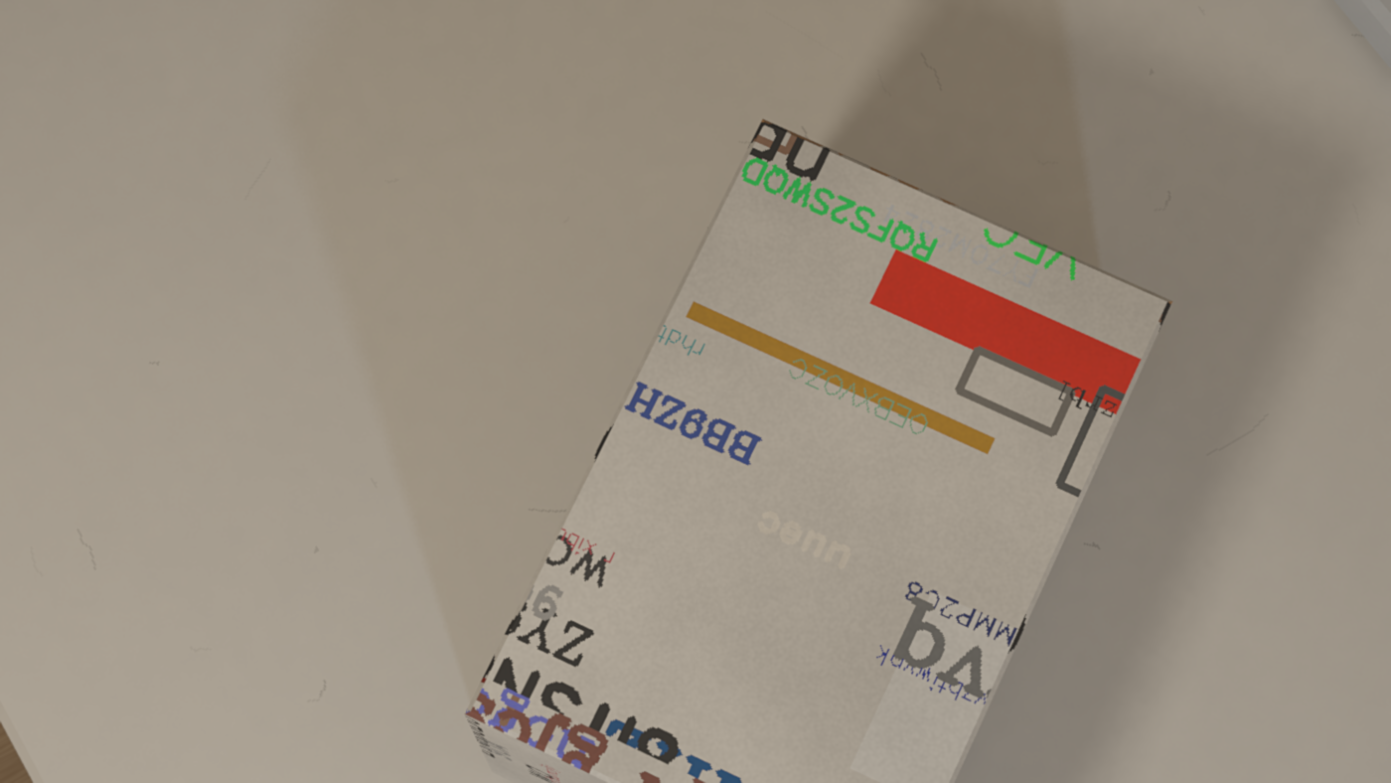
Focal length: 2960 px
Query: Need depth of the box at <819, 494> from the camera. Use centimetres.
Result: ~49.1 cm
Query: Need depth of the point at <563, 714> from the camera. Use centimetres.
Result: ~48.1 cm
Query: Need depth of the point at <813, 606> from the camera. Use centimetres.
Result: ~48.6 cm
Query: Need depth of the point at <901, 771> from the camera. Use centimetres.
Result: ~47.9 cm
